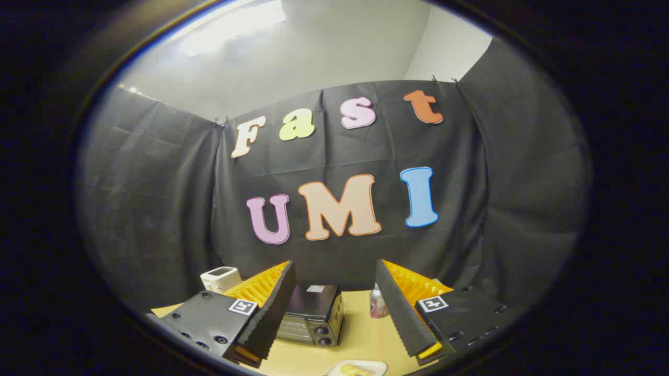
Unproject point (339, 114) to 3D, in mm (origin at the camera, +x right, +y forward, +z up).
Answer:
(6, 832, 499)

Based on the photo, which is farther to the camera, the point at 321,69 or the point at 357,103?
the point at 321,69

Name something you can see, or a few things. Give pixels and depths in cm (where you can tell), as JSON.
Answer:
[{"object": "small bottle", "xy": [377, 305], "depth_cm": 44.5}, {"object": "toaster oven", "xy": [313, 316], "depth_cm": 30.0}, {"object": "table", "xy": [360, 335]}, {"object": "black cloth wall", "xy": [157, 209]}, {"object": "white plate", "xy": [358, 368]}]

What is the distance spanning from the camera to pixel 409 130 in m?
0.742

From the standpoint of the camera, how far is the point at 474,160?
658 mm

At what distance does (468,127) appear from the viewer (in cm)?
66.4

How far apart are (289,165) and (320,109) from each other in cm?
41.1

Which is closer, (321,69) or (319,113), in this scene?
(319,113)

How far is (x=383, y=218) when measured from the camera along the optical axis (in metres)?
0.734

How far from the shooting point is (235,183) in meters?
0.924

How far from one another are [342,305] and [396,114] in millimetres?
1006

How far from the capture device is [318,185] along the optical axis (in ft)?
2.606

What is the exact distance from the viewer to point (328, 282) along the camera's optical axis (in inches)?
29.84

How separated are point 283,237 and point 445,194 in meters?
0.831

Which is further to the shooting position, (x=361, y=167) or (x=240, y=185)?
(x=240, y=185)

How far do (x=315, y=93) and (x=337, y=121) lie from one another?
1.052 feet

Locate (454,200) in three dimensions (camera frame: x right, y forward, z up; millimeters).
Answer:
(541, 666, -28)

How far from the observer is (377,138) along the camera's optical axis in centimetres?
77.2
